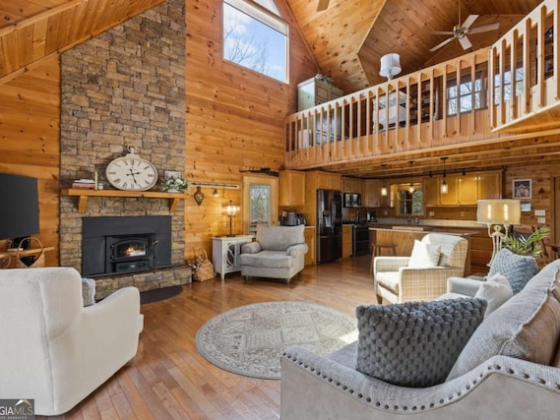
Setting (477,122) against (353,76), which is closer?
(477,122)

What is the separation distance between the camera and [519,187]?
664 cm

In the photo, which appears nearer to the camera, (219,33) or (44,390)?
(44,390)

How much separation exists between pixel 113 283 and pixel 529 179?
8.46 metres

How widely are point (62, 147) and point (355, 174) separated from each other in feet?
20.7

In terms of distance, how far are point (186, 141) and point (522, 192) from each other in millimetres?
7309

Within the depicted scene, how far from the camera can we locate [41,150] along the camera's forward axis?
3988mm

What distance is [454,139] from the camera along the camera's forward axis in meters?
4.00

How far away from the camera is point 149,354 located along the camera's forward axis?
8.59 feet

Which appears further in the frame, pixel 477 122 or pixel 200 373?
pixel 477 122

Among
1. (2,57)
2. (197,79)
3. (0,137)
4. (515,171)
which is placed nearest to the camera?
(2,57)

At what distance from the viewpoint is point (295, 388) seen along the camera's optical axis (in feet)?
4.16

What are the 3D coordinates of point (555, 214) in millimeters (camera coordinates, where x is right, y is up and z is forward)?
(5927, -106, 6243)

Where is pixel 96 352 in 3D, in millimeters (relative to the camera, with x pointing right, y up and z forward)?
(-1250, -976, 2058)

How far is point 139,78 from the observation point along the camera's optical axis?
476 centimetres

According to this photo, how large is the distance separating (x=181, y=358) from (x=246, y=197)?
3862mm

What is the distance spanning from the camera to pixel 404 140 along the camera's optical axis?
4478 mm

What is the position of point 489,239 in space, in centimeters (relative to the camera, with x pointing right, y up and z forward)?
(462, -65, 643)

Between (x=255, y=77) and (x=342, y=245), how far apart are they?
4.33 meters

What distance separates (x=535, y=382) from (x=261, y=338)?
2445 mm

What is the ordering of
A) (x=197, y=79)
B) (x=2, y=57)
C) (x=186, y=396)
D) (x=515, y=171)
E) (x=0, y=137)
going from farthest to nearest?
(x=515, y=171), (x=197, y=79), (x=0, y=137), (x=2, y=57), (x=186, y=396)

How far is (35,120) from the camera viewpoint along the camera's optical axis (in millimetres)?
3948

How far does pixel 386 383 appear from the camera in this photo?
1.09 metres
